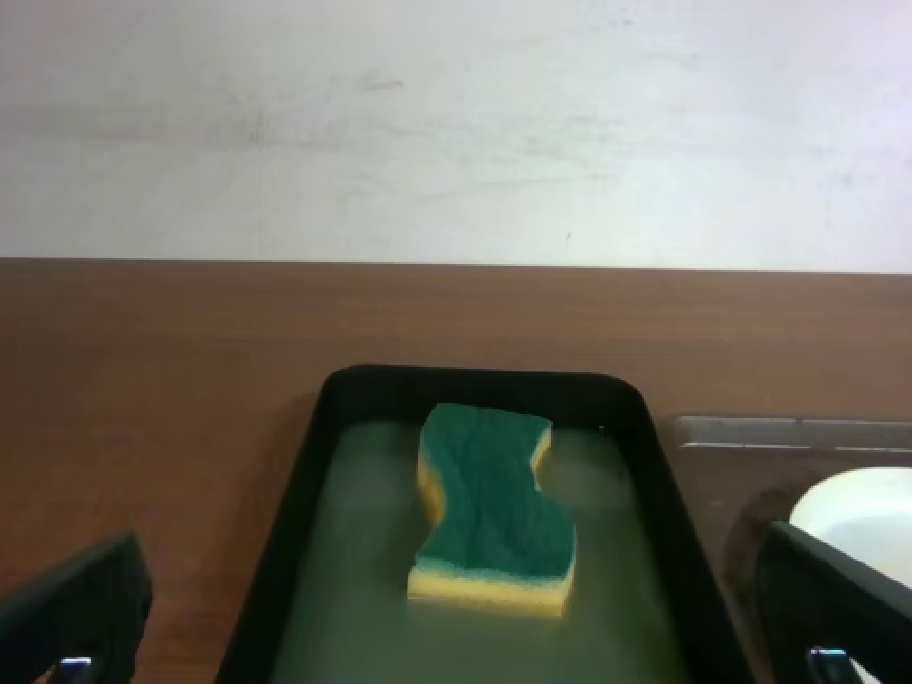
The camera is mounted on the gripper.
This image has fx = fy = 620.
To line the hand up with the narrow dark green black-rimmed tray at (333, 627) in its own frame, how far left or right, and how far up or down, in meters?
You'd move 0.052 m left and 0.152 m down.
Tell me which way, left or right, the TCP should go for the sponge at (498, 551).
right
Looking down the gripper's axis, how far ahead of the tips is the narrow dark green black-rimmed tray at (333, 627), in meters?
It's 0.111 m.
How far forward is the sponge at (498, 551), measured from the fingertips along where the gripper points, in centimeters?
12.9 cm along the approach axis.
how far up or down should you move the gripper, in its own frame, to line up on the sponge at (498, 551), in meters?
Move the gripper 0.126 m down.
